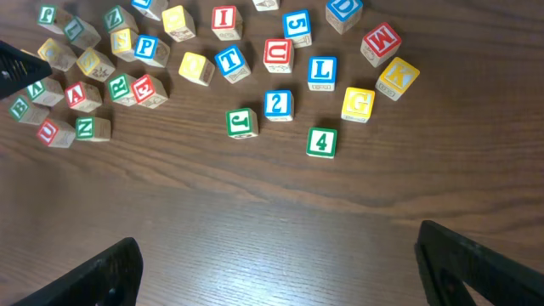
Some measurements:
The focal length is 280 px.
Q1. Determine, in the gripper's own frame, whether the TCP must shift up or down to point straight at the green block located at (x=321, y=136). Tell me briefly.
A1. The gripper should go down.

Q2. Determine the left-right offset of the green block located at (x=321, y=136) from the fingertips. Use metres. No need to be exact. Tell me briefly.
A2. It's 0.06 m to the right.

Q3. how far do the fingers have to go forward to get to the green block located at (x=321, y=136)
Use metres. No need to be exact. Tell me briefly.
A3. 0.21 m forward.

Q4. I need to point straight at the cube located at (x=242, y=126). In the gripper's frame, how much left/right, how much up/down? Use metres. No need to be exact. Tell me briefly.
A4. You'd move 0.03 m to the left and 0.04 m down.

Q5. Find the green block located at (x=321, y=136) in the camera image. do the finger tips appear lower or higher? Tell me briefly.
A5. In the camera image, the finger tips appear lower than the green block located at (x=321, y=136).

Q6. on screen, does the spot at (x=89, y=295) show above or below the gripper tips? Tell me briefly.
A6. The spot at (x=89, y=295) appears below the gripper tips in the image.

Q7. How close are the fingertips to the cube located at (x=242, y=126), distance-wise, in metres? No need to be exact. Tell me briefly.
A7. Estimated at 0.24 m.

